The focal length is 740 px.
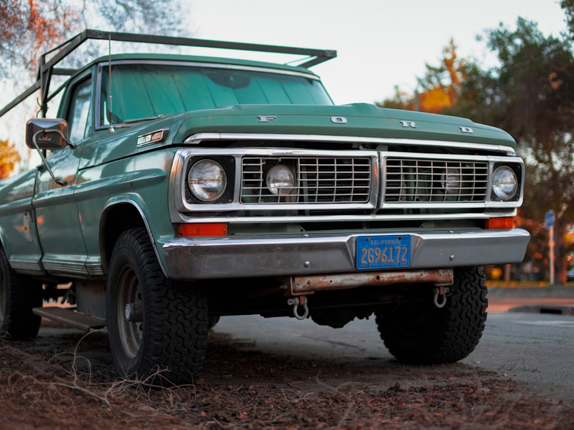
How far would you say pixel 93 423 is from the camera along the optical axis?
3086 millimetres

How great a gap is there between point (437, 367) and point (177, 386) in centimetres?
191

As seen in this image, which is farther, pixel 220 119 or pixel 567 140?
pixel 567 140

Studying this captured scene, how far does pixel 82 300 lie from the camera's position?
5905 mm

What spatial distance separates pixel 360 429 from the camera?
310 centimetres

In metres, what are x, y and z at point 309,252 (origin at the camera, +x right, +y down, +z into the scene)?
(0.12, 0.19, 3.89)

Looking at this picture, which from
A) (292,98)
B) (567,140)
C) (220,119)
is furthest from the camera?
(567,140)

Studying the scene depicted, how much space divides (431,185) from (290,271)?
1132 millimetres

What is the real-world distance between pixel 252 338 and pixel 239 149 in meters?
4.24

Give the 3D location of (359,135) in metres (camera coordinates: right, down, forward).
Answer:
(0.40, -0.44, 4.12)

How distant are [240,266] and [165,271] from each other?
1.33ft

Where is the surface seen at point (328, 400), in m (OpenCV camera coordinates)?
(0.21, 0.94, 3.75)

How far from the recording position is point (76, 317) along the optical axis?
18.3 feet

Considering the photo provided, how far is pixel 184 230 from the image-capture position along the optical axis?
12.5ft

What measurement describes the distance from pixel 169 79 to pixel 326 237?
83.1 inches

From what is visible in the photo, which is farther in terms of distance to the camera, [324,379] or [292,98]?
[292,98]

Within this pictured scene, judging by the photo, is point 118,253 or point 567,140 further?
point 567,140

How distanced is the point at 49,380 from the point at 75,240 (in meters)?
1.42

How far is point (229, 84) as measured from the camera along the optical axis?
220 inches

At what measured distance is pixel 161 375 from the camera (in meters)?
4.05

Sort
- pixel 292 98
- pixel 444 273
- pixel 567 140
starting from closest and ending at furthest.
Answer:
pixel 444 273
pixel 292 98
pixel 567 140

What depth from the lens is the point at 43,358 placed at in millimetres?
5601

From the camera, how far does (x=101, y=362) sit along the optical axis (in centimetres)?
582
